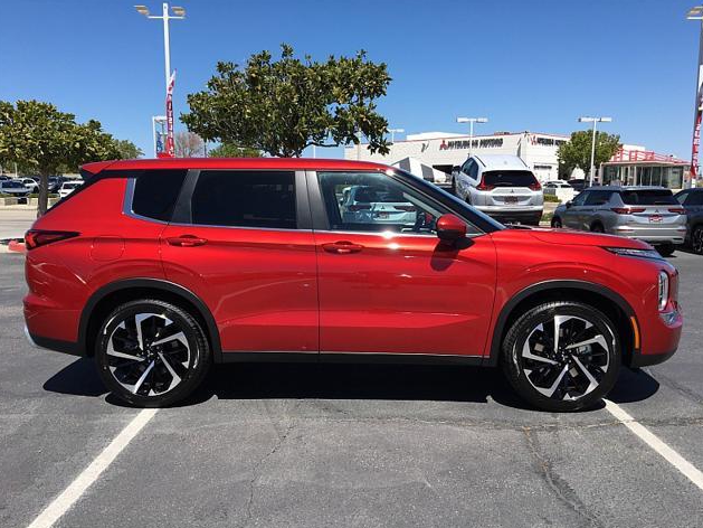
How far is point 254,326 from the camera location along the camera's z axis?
390 centimetres

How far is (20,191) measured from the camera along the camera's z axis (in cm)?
4589

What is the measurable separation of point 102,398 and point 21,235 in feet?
49.5

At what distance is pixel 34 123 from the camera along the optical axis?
13.4 m

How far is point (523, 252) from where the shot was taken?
12.4 ft

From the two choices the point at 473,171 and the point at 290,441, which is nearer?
the point at 290,441

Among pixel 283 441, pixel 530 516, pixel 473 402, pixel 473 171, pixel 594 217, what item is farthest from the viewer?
pixel 473 171

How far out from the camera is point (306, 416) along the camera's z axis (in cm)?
395

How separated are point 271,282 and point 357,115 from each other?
15.2 metres

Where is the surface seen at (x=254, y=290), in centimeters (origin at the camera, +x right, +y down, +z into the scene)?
(-67, 18, 384)

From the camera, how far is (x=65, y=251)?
3.94 metres

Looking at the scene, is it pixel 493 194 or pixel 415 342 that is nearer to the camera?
pixel 415 342

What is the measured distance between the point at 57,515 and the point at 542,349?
3.09 metres

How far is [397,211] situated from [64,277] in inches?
94.5

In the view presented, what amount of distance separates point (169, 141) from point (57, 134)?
19.4 ft

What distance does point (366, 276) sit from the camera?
378cm

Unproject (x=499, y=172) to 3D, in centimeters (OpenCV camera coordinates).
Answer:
(397, -245, 1503)

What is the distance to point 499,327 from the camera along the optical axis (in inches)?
151

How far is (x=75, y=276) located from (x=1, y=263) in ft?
31.2

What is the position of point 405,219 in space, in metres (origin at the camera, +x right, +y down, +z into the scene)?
(0.38, -0.31, 3.93)

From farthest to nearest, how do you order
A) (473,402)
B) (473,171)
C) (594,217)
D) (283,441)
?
(473,171), (594,217), (473,402), (283,441)

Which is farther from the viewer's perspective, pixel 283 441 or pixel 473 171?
pixel 473 171

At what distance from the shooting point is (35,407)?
4.12m
